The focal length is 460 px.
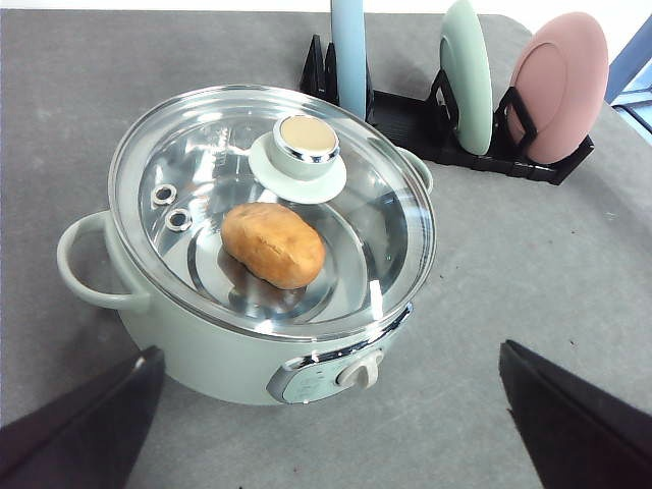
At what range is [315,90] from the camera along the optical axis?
0.574 meters

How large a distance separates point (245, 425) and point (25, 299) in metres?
0.210

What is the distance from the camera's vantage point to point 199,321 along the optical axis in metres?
0.277

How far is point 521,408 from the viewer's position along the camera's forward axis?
0.103m

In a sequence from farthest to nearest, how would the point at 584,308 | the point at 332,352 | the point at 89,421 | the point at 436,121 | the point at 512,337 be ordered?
1. the point at 436,121
2. the point at 584,308
3. the point at 512,337
4. the point at 332,352
5. the point at 89,421

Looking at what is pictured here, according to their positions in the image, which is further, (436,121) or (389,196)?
(436,121)

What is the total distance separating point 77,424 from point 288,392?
26.4cm

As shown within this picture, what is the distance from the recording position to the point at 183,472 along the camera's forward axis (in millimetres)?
344

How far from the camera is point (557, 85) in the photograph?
1.951 ft

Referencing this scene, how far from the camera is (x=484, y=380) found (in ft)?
1.536

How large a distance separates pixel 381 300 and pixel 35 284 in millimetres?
297

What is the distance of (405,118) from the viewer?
2.299 ft

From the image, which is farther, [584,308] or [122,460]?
[584,308]

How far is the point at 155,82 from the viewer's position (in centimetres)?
59.0

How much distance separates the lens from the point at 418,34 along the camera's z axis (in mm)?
890

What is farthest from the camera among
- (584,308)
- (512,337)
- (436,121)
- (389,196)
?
(436,121)

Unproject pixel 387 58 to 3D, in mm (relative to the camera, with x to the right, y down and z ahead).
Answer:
(84, -320, 802)

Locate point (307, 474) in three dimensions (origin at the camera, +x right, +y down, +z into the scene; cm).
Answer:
(-2.5, 18.2, 36.8)

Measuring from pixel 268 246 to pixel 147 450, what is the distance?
0.176m

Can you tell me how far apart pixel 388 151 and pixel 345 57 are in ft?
0.527

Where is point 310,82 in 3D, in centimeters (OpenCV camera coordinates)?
(-3.9, -21.6, 61.8)

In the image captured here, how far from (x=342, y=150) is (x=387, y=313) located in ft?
0.589

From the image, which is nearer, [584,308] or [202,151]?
[202,151]
